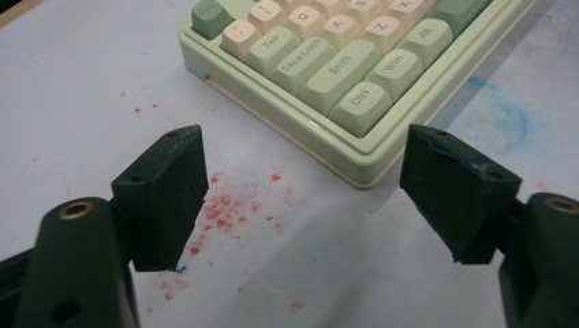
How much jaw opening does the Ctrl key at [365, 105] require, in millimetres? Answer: 22 millimetres
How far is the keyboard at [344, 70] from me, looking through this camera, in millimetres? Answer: 130 millimetres
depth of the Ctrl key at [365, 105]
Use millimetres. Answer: 120 millimetres
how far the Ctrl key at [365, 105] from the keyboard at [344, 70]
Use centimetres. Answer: 2.2 centimetres
